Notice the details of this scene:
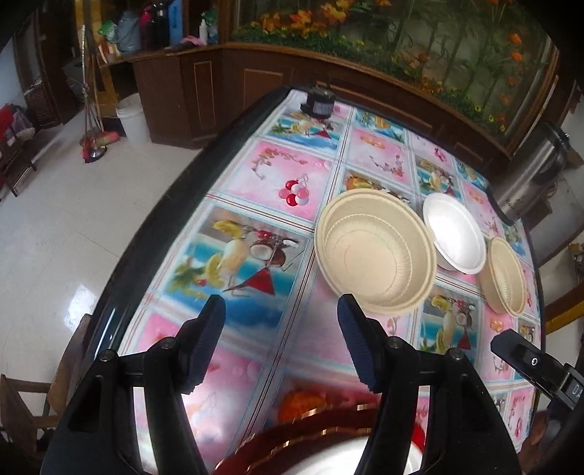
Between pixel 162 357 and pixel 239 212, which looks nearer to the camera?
pixel 162 357

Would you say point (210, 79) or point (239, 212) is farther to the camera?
point (210, 79)

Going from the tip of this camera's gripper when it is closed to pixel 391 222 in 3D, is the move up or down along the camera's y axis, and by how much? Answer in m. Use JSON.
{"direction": "up", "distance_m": 0.056}

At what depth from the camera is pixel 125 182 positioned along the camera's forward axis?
1.225 metres

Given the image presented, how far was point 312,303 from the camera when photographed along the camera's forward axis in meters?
0.226

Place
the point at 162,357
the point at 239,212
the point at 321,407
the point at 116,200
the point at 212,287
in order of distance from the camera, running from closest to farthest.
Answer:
the point at 162,357, the point at 321,407, the point at 212,287, the point at 239,212, the point at 116,200

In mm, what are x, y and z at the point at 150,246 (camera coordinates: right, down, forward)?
(-154, 8, 235)

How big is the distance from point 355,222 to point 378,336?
0.207 m

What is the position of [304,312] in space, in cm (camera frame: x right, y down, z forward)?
(2.4, 7.4, 22.1)

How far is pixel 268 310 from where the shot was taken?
0.218 meters

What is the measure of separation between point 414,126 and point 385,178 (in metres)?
0.992

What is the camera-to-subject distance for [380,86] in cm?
86.3

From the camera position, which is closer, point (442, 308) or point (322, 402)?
point (322, 402)

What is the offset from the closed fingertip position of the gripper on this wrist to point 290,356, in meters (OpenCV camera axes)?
(0.009, 0.078, 0.066)

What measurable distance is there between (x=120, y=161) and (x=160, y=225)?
162.4 centimetres

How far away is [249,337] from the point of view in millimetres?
202

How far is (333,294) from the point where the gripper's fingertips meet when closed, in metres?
0.119

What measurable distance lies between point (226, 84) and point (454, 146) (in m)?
1.417

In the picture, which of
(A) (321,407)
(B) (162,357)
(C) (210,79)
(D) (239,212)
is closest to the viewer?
(B) (162,357)

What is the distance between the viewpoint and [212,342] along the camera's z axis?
0.090 metres

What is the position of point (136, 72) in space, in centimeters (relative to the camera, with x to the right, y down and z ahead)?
(-91.8, -106.5, 90.7)

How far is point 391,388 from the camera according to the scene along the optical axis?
0.171 ft

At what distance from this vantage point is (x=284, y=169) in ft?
1.049

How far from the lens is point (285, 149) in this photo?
34.4cm

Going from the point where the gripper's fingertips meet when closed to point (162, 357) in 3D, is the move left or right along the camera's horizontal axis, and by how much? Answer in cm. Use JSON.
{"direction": "left", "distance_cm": 4.1}

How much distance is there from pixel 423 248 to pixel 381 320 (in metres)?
0.097

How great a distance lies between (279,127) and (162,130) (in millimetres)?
1408
